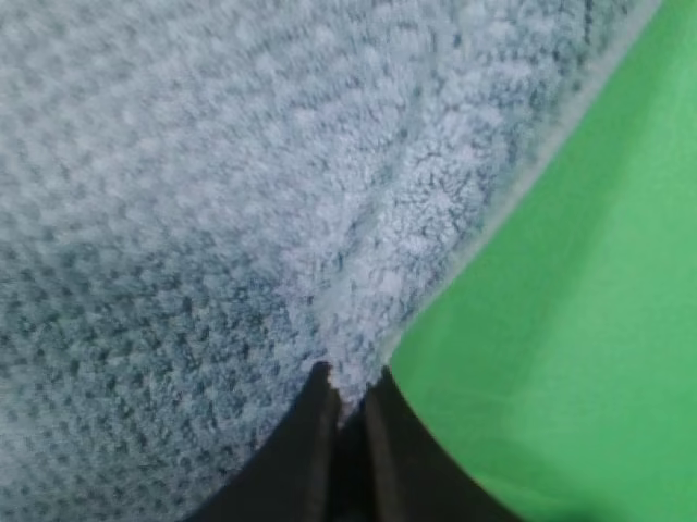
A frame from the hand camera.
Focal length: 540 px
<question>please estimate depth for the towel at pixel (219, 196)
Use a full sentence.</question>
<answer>The distance from the camera to the towel at pixel (219, 196) is 133 mm.</answer>
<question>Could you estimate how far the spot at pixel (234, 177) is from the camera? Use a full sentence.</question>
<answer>From the viewpoint of this photo, the spot at pixel (234, 177) is 132 mm away.</answer>
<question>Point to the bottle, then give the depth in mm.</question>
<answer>I can't answer that: there isn't a bottle in the photo.</answer>
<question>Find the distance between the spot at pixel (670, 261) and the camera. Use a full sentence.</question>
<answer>The range from the camera to the spot at pixel (670, 261) is 122 mm.</answer>
